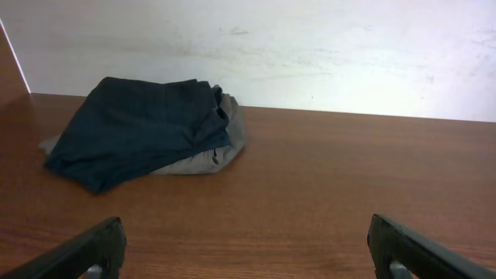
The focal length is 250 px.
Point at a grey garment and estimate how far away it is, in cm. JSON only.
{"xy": [207, 162], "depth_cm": 36.9}
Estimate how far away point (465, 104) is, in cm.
60.6
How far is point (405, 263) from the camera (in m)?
0.074
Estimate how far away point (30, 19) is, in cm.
53.4
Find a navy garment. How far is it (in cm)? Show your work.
Location: (145, 124)
Edge pixels: (50, 154), (221, 91)
Size in pixels = sqrt((221 - 50)^2 + (154 - 91)^2) = 182 px
True size ≈ 30.7 cm
Distance from the camera = focal length * true size / size in pixels = 250 * 30.7 / 182 = 42.2 cm
